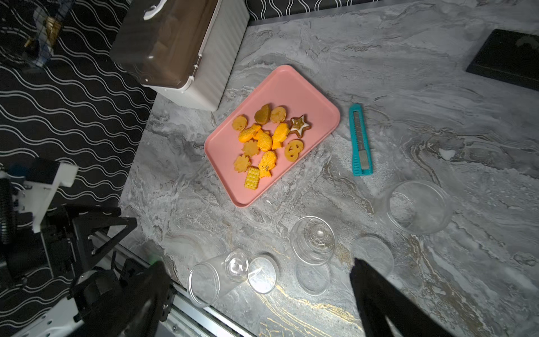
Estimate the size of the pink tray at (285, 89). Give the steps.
Real span ≈ 31.0 cm
Edge pixels: (219, 178), (316, 89)
Span in the image = √((316 − 219)² + (178 − 89)²) = 132 px
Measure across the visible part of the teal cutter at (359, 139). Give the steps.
Real span ≈ 14.0 cm
Edge pixels: (356, 103), (363, 175)
Span in the image = √((363 − 356)² + (175 − 103)²) = 72 px
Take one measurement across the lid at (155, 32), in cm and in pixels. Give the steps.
Real span ≈ 18.1 cm
Edge pixels: (123, 21), (200, 49)
Span in the image = √((200 − 123)² + (49 − 21)²) = 82 px
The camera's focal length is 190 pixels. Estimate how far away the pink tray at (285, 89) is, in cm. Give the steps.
Distance from the camera = focal length × real span / span in the image = 190 × 31.0 / 132 = 44.6 cm
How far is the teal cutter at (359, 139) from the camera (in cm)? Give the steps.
Distance from the camera = focal length × real span / span in the image = 190 × 14.0 / 72 = 36.9 cm
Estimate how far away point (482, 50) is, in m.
0.314
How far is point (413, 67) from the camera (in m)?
0.374
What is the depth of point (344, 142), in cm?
39.2
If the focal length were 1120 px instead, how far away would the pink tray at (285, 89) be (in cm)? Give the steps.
Distance from the camera = focal length × real span / span in the image = 1120 × 31.0 / 132 = 263.0 cm
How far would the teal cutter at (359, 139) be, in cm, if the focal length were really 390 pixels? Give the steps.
Distance from the camera = focal length × real span / span in the image = 390 × 14.0 / 72 = 75.8 cm
